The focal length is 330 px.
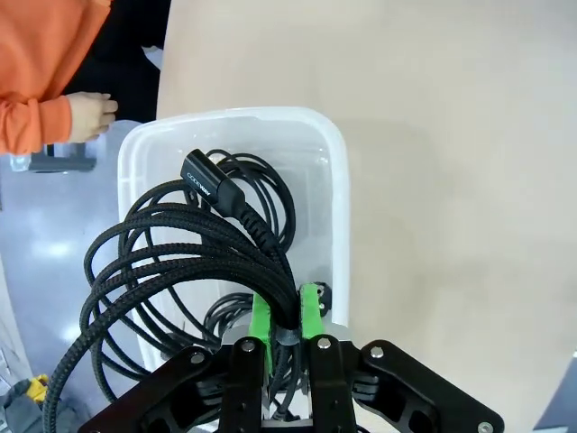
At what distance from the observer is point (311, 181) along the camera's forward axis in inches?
13.56

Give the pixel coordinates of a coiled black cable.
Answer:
(181, 262)

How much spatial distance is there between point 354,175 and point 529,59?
0.246 meters

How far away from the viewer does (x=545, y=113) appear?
260 mm

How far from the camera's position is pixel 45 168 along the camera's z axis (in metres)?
1.306

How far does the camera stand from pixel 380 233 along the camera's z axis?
340 millimetres

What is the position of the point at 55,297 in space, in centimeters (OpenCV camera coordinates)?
(-170.1, 54.9, 193.2)

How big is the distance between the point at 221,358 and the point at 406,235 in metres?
0.276

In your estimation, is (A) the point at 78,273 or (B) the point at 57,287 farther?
(B) the point at 57,287

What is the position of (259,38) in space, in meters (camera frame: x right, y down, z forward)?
(-0.032, -0.212, 0.335)

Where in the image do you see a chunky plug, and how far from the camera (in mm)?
(212, 185), 136 mm

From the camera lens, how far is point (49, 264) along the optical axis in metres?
1.880

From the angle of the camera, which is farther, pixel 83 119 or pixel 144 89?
pixel 144 89

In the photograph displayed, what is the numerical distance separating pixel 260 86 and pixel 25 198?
7.930ft

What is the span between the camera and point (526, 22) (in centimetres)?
24.3

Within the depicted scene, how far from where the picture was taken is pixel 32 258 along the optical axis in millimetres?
1952

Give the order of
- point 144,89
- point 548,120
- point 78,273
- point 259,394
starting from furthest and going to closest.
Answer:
1. point 78,273
2. point 144,89
3. point 548,120
4. point 259,394

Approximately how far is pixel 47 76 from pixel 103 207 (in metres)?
1.378

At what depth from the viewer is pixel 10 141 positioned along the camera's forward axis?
36.4 centimetres
